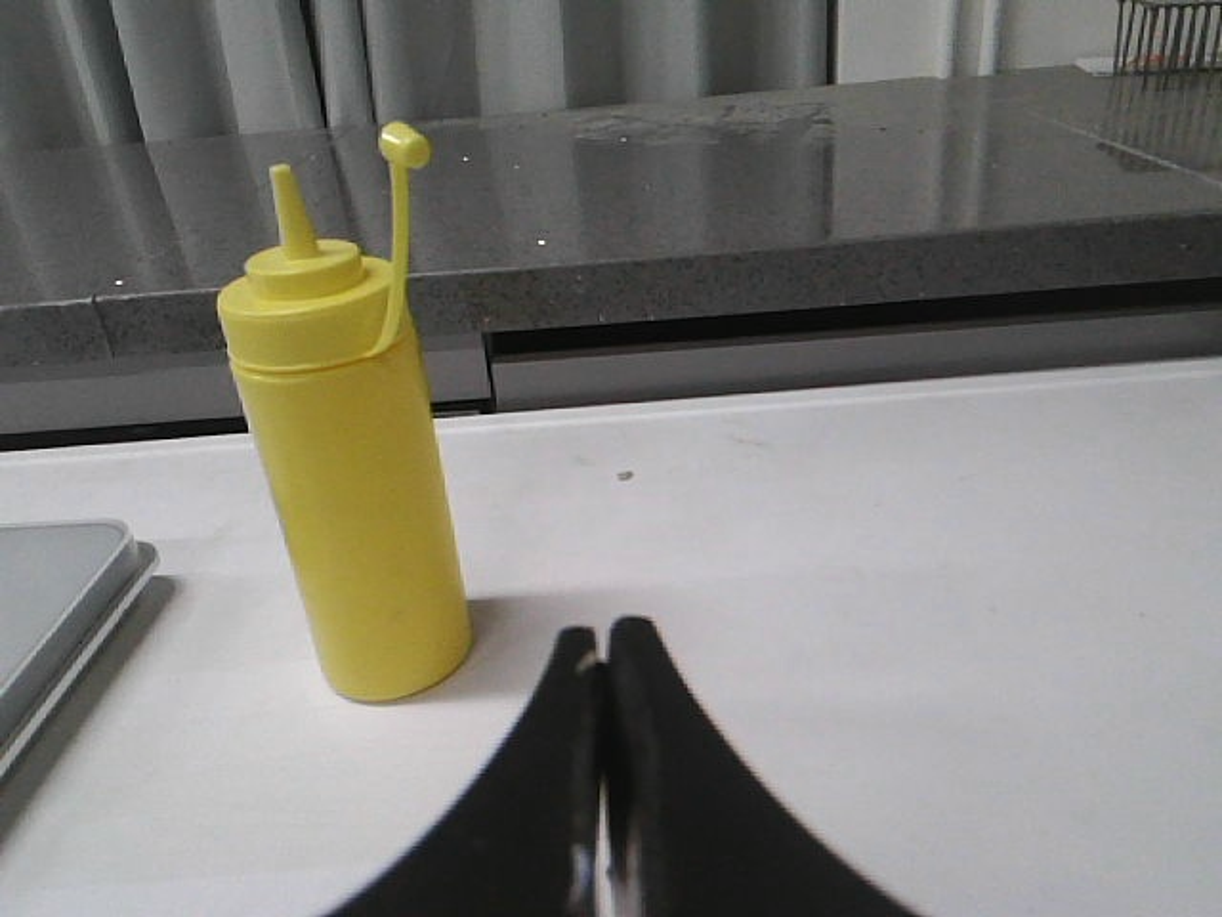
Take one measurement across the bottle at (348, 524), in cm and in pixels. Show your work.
Physical span: about 17.8 cm
Edge pixels: (324, 240), (364, 701)
Span in pixels = sqrt((364 - 324)^2 + (701 - 240)^2) = 463 px
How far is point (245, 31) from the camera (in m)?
1.062
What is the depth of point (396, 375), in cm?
32.1
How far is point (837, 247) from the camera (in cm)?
54.6
